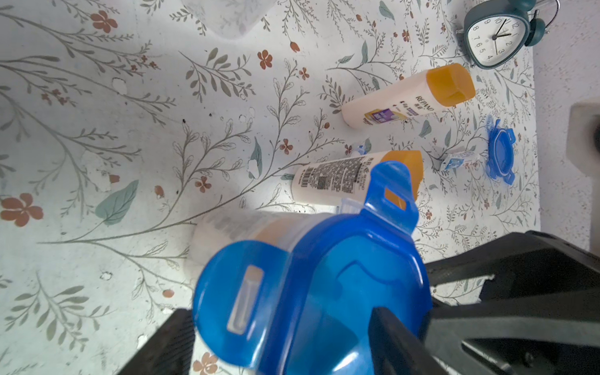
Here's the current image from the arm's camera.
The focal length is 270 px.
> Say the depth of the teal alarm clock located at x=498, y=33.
42 centimetres
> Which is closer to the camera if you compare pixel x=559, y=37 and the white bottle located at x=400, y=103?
The white bottle located at x=400, y=103
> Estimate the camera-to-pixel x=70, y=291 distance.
17 centimetres
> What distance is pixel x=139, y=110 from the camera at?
19 centimetres
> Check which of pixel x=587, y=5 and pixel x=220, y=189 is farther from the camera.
Pixel x=587, y=5
